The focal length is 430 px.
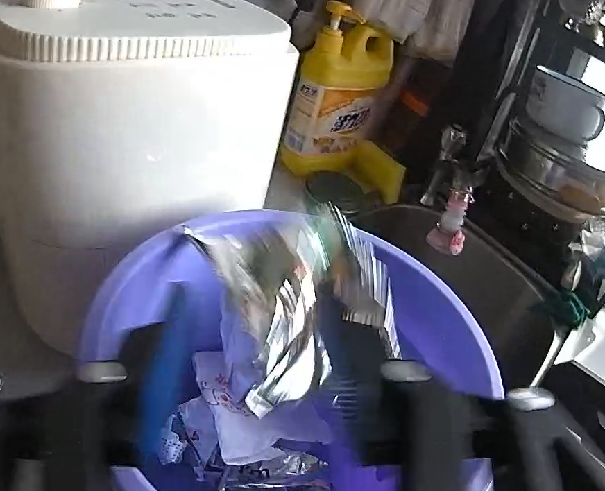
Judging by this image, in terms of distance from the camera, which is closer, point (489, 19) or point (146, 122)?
point (146, 122)

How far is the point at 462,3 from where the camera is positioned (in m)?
0.534

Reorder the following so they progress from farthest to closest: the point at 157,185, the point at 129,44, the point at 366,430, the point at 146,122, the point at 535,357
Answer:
the point at 535,357 > the point at 157,185 > the point at 146,122 > the point at 129,44 > the point at 366,430

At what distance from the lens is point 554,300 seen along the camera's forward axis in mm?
518

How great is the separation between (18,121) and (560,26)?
0.658 meters

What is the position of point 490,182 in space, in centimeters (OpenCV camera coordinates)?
(30.2, -9.0, 62.8)

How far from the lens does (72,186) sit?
195 millimetres

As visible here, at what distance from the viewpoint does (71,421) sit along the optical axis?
0.065m

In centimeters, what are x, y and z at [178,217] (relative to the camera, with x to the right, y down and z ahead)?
(-7.3, -1.6, 24.5)

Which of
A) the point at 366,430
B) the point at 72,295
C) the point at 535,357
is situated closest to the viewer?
the point at 366,430

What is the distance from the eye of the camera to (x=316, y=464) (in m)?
0.226

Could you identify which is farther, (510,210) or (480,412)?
(510,210)

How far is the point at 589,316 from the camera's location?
51.4 cm

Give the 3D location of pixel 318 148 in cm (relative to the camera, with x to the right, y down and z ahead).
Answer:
(2.2, -12.9, 56.2)

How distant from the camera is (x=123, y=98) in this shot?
0.177 meters

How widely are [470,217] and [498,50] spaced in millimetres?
271

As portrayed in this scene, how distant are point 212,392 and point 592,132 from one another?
2.009ft

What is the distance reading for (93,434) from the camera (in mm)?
64

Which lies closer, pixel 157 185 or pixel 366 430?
pixel 366 430

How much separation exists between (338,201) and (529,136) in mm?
308

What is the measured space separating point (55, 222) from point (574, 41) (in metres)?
0.659

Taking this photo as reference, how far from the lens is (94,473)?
0.055 m

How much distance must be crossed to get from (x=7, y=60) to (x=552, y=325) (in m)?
0.621
